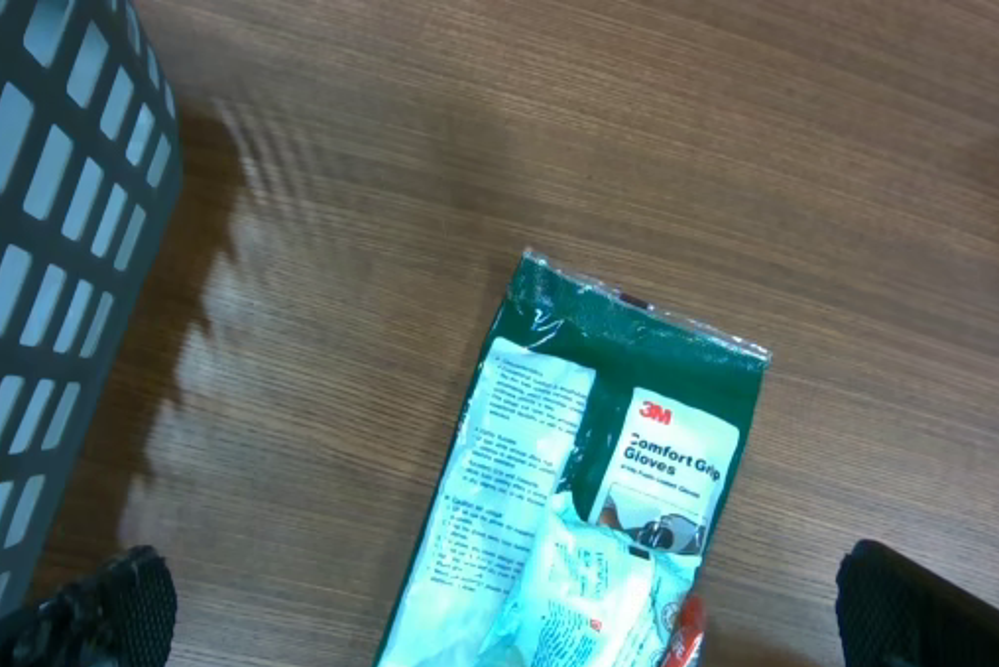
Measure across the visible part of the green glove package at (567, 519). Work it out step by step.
True span ~ 12.4 cm
Opposite edges: (442, 477), (697, 564)
Span in pixels = sqrt((697 - 442)**2 + (564 - 477)**2) = 269 px
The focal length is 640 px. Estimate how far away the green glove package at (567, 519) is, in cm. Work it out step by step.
Distance = focal length * true span / span in pixels = 640 * 12.4 / 269 = 29.5 cm
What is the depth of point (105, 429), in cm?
28.7
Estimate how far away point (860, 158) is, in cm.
35.5
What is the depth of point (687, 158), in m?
0.34
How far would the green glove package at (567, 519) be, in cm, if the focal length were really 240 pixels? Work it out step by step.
Distance = focal length * true span / span in pixels = 240 * 12.4 / 269 = 11.1 cm
